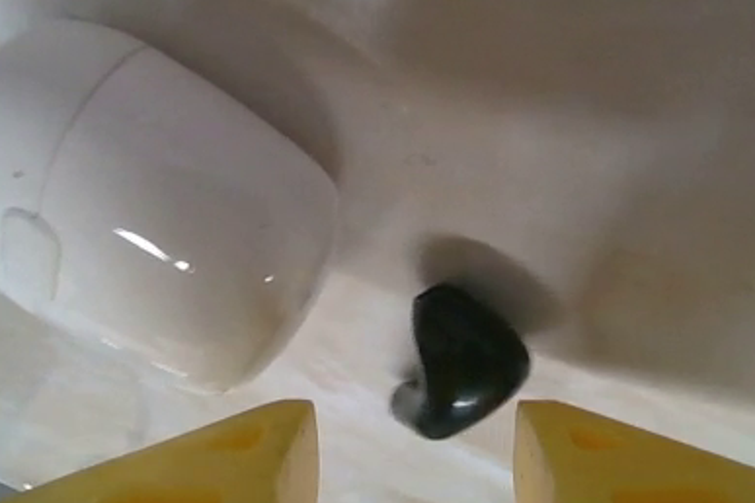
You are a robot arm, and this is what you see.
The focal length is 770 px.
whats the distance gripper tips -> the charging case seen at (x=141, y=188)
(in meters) Distance is 0.045 meters.
